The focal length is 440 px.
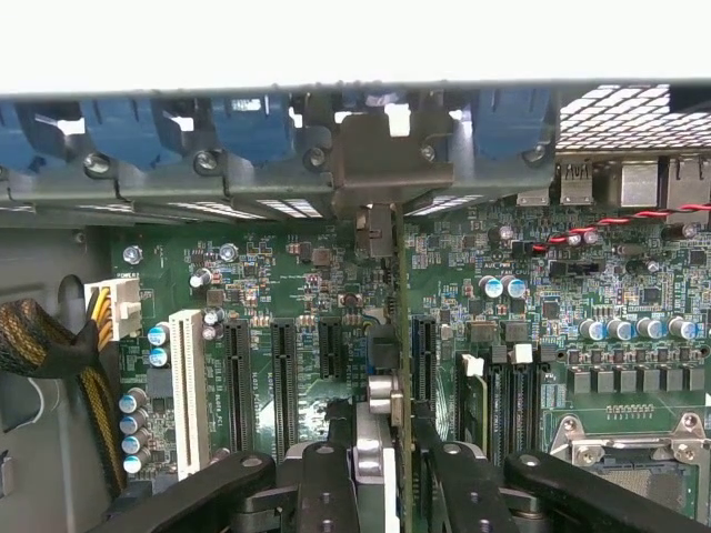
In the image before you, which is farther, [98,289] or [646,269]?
[646,269]

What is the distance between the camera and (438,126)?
0.08 m

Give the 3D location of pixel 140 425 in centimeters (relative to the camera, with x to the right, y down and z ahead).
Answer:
(-9.4, 6.8, 19.1)

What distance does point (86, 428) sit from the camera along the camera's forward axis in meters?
0.18

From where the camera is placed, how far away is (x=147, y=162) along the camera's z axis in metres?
0.07

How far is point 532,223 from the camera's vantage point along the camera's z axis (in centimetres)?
19.1

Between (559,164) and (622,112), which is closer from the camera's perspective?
(622,112)

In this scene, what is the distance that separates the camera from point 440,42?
0.04 meters

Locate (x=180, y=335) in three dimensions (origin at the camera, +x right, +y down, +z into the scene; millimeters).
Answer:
(-71, 26, 178)

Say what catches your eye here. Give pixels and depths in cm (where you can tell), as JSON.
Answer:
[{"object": "motherboard", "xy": [278, 278], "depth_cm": 19.1}, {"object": "gpu", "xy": [398, 311]}, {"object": "blue latches", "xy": [133, 122], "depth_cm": 6.7}, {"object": "processor socket", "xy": [633, 455], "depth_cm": 19.7}]

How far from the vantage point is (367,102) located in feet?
0.25

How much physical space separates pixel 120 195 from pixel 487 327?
154 millimetres

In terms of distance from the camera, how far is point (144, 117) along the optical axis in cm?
6.6

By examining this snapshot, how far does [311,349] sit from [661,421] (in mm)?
163

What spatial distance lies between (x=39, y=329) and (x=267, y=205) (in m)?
0.08

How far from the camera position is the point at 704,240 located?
19.3 centimetres

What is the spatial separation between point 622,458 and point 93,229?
0.25 meters

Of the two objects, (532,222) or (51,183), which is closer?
(51,183)
